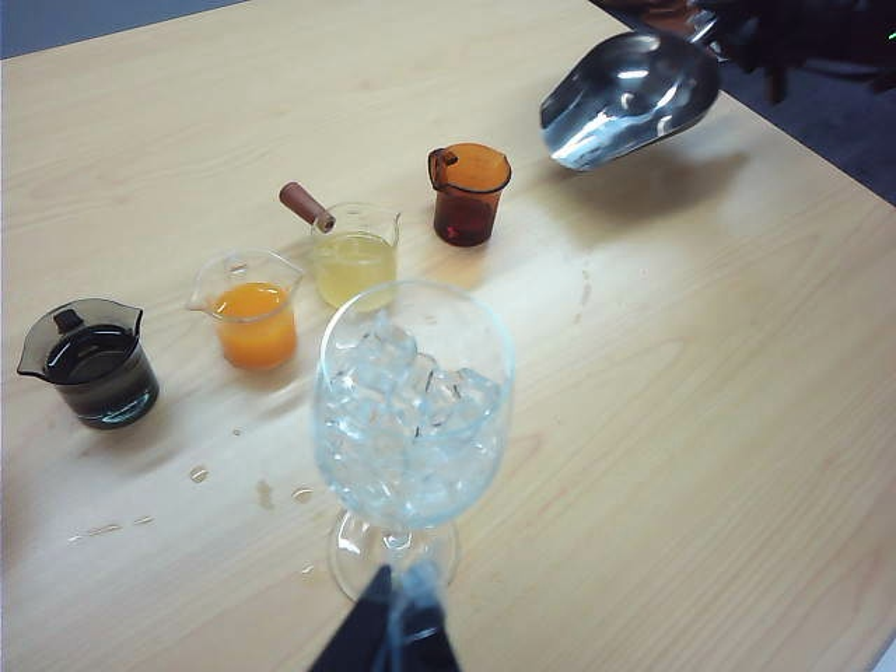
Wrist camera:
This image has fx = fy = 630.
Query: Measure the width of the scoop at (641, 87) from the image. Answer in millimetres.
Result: about 162 millimetres
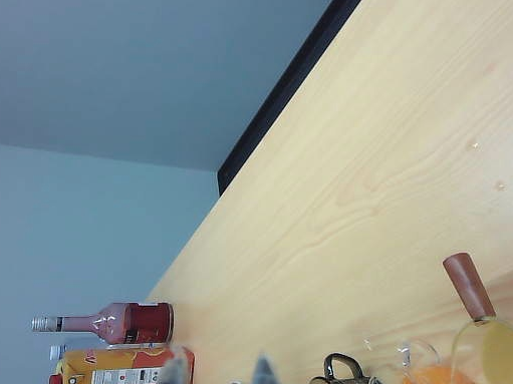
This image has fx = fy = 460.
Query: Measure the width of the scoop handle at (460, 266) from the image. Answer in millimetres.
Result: about 17 millimetres
